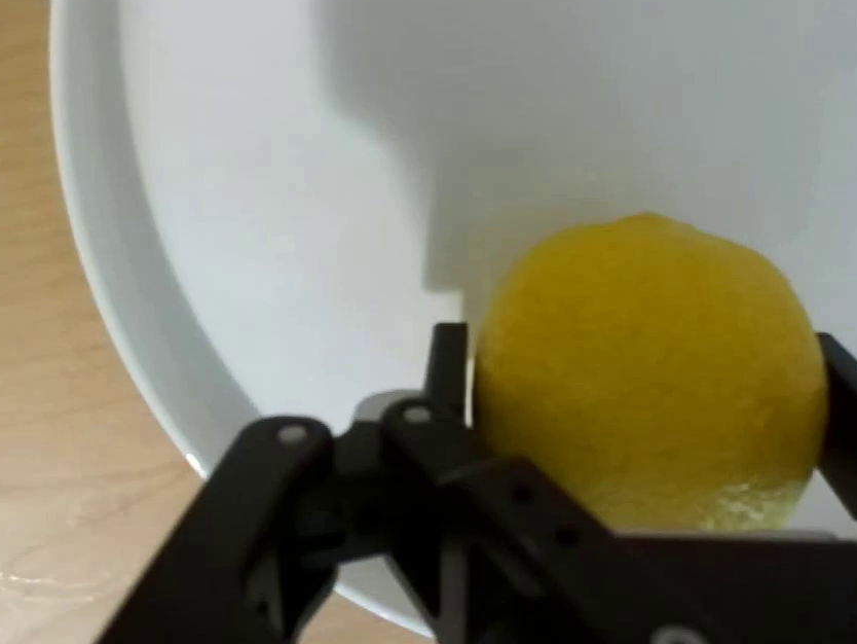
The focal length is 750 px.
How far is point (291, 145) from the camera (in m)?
0.166
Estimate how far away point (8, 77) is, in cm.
15.4
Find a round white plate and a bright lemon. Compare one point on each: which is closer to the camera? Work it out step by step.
Round white plate: at (225, 151), depth ≈ 16.3 cm
Bright lemon: at (650, 387), depth ≈ 13.4 cm
Compare the depths: 13.4 < 16.3
Closer to the camera: bright lemon
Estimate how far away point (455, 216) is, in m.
0.176
